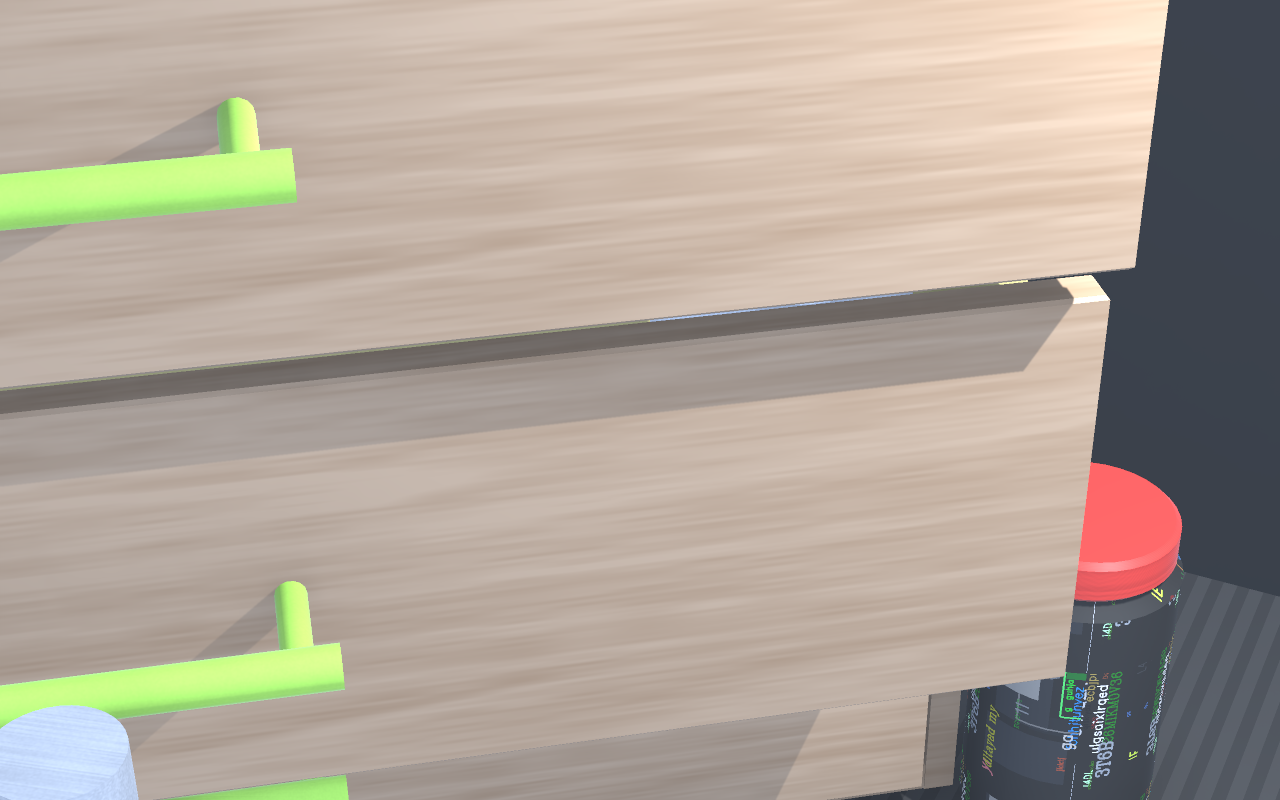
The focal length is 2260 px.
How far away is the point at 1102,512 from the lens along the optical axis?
0.715 metres

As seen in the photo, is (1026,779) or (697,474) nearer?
(697,474)

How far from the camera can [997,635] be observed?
60.2 centimetres

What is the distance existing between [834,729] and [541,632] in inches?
8.15

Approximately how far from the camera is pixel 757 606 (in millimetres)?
580

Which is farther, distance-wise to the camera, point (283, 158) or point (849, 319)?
point (849, 319)

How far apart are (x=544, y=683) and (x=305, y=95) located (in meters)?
0.181

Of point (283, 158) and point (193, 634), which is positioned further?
point (193, 634)

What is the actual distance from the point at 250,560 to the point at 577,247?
11.5 centimetres

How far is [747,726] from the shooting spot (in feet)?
2.437

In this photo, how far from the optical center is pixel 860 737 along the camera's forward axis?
0.755 metres

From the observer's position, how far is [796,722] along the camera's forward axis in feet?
2.448

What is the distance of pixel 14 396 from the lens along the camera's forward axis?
516mm

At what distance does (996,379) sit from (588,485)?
104mm

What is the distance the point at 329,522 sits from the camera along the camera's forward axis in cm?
54.1

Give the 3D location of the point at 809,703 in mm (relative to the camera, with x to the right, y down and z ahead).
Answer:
(45, 81, 602)

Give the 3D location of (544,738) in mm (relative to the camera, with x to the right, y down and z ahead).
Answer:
(-25, 88, 590)

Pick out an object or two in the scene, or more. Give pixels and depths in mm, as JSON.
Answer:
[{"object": "jar", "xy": [1107, 665], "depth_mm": 709}]
